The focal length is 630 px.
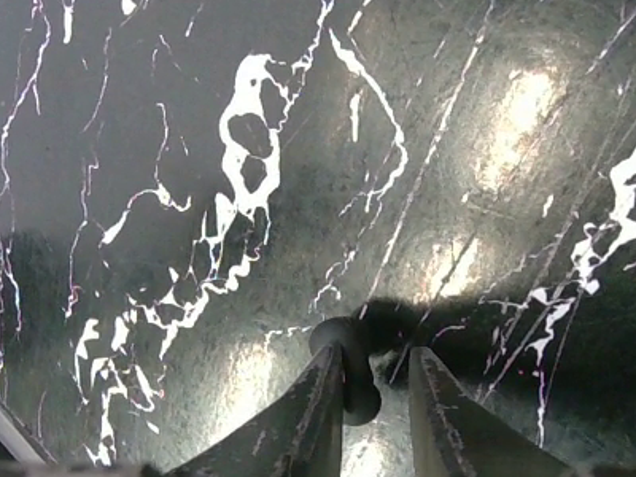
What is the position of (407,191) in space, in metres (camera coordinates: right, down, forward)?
(0.021, -0.011, 0.147)

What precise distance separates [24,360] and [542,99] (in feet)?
0.813

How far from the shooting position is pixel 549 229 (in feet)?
0.415

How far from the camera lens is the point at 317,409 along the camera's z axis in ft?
0.341

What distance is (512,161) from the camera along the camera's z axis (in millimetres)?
130

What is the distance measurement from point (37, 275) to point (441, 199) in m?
0.187

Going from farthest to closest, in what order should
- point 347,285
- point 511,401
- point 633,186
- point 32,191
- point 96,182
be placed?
point 32,191 > point 96,182 > point 347,285 > point 511,401 > point 633,186

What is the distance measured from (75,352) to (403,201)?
0.165m

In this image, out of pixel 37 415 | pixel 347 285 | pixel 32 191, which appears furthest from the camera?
pixel 37 415

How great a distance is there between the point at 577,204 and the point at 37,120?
7.84 inches

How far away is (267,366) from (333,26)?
97mm

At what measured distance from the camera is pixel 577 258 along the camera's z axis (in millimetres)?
124

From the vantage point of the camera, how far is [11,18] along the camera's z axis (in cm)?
24.1

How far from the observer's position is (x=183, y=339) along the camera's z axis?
0.686 feet

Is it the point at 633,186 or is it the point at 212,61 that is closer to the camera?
the point at 633,186

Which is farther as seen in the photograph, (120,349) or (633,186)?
(120,349)

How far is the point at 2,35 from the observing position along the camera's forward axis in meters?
0.248

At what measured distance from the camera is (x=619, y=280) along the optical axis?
119 mm

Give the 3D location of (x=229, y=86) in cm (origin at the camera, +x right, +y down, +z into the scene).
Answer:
(-2.4, -4.2, 17.8)

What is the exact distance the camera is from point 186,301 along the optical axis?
205mm

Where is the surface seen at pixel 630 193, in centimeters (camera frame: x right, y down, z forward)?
(6.0, -0.9, 11.5)

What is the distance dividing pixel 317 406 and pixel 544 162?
67mm
